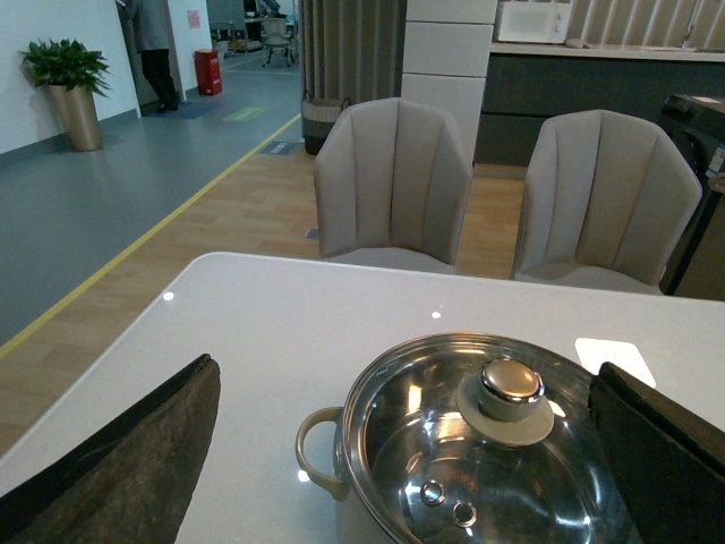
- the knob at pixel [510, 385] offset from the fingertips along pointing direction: 0.157 m
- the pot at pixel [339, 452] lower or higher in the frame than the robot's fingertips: lower
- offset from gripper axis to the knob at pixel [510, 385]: 0.095 m to the right, 0.152 m down
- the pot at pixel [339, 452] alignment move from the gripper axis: 0.025 m to the left, 0.217 m down
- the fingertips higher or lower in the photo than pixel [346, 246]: lower
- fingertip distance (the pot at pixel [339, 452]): 0.267 m
